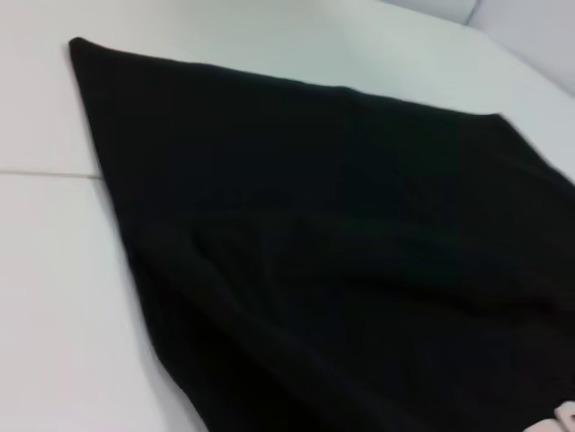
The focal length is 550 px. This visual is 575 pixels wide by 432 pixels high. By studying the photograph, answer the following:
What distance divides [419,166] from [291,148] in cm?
13.5

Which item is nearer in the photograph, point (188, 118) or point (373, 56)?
point (188, 118)

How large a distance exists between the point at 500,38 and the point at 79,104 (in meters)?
0.948

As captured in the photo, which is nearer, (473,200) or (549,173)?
(473,200)

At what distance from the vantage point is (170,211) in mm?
325

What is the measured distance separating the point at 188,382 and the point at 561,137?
71.1cm

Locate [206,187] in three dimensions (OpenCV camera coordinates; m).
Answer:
(-0.049, -0.021, 0.359)

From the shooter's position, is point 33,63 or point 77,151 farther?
point 33,63

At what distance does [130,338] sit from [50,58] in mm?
266

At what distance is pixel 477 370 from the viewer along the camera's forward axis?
1.043 feet

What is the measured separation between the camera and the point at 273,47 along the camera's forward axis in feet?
2.036

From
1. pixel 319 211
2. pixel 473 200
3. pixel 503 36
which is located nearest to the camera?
pixel 319 211

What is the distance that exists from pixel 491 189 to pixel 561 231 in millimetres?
71

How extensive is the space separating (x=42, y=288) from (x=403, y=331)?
196 millimetres

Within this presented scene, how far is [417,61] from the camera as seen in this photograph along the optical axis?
801 mm

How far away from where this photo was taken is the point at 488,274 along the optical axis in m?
0.387

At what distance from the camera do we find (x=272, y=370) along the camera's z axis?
0.842ft

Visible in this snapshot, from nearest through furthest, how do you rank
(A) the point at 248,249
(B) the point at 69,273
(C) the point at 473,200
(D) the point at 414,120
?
(B) the point at 69,273
(A) the point at 248,249
(C) the point at 473,200
(D) the point at 414,120

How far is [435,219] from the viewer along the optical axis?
44.0cm

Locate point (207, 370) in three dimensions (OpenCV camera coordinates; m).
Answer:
(-0.033, 0.069, 0.250)

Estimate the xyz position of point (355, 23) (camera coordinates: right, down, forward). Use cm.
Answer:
(11.2, -29.6, 83.6)

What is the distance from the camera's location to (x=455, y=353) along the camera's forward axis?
32.2cm

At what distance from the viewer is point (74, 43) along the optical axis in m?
0.442
